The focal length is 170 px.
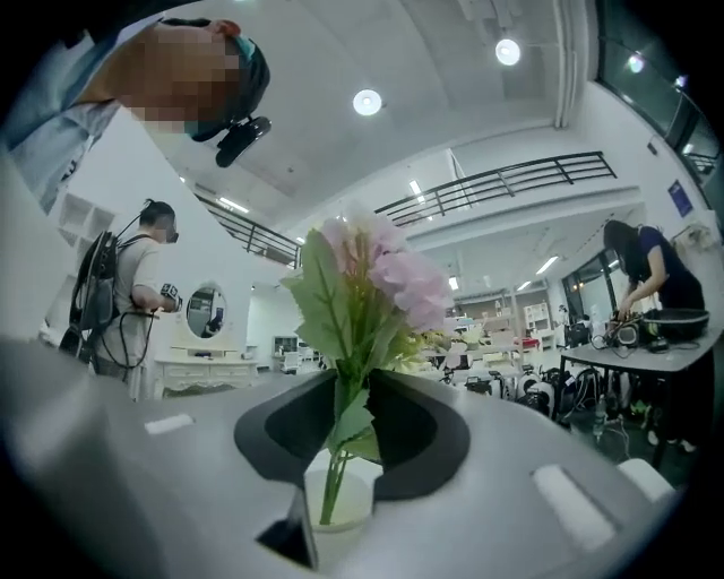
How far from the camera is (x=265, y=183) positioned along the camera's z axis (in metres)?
4.67

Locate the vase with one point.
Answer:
(338,498)

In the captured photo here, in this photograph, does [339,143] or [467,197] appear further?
[339,143]

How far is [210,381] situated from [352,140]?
5130mm

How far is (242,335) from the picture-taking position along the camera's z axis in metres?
1.77

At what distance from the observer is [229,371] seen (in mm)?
1307

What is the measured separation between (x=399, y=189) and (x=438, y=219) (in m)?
3.33

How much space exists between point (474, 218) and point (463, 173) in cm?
141.2

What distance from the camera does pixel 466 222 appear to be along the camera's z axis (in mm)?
2249

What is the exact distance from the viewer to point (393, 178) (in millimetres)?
4655

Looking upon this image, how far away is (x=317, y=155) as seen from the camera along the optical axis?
3.83 m

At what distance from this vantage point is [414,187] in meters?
4.81

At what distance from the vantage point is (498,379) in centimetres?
145.7

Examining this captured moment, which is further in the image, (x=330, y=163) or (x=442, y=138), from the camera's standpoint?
(x=330, y=163)

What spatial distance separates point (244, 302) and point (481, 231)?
133.17 inches

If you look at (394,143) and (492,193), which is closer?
(492,193)

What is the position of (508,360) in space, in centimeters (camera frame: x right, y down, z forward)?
(231.7, 113.6, 202.1)

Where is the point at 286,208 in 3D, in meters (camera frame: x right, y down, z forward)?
(-2.582, -2.814, 5.555)

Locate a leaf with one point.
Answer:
(346, 425)
